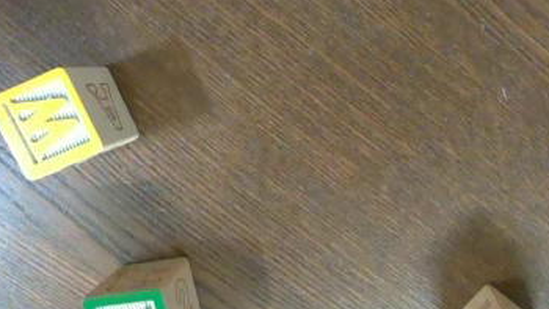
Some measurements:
[INFO] camera range to the spot at (529, 251) (m): 0.195
[INFO] the spot at (185, 109) camera distance (m): 0.208
[INFO] the spot at (124, 240) depth (from camera) (m): 0.221
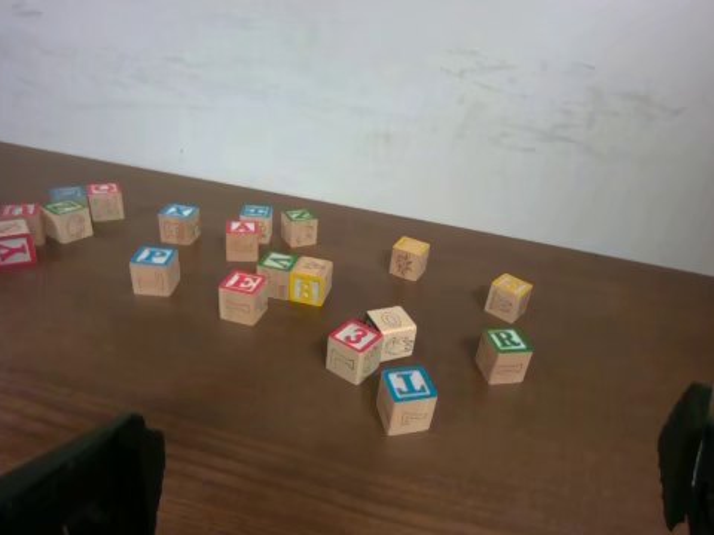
[INFO] camera range to the spot at (268, 173) (m): 0.642
[INFO] the spot at (241, 170) camera distance (m): 0.649
[INFO] the spot at (158, 40) depth (from camera) (m): 0.589
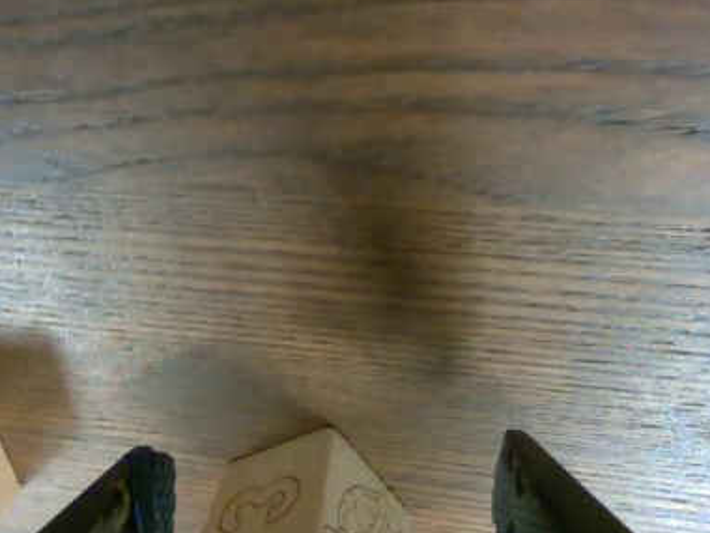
[INFO] camera range to the spot at (363, 68) (m): 0.084
[INFO] the spot at (675, 287) camera distance (m): 0.095
[INFO] the spot at (133, 133) depth (from camera) (m): 0.092
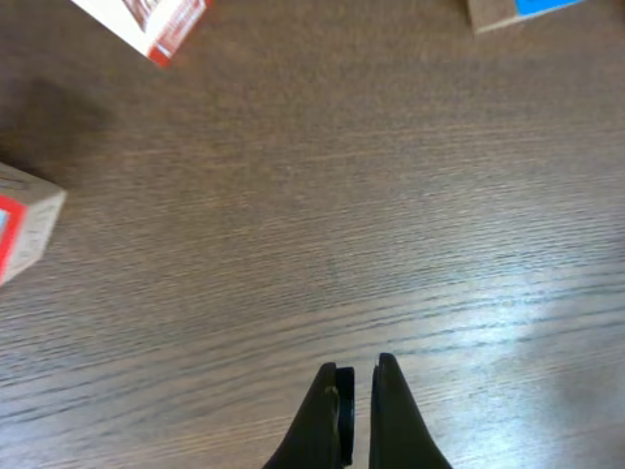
[INFO] camera range to the spot at (198, 153) (m): 0.167
[INFO] the spot at (336, 242) camera distance (m): 0.184
[INFO] the spot at (621, 280) depth (from camera) (m): 0.211
